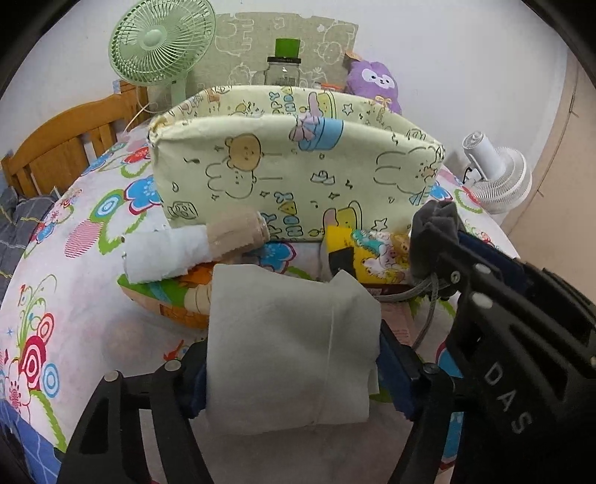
Relative to the camera, the spot at pixel (385, 375) sits at a depth of 3.3 in.
In terms of distance to the camera, between the spot at pixel (454, 306) and the spot at pixel (178, 238) the larger belongs to the spot at pixel (454, 306).
From the lens, the spot at pixel (301, 189) is about 5.6 in away.
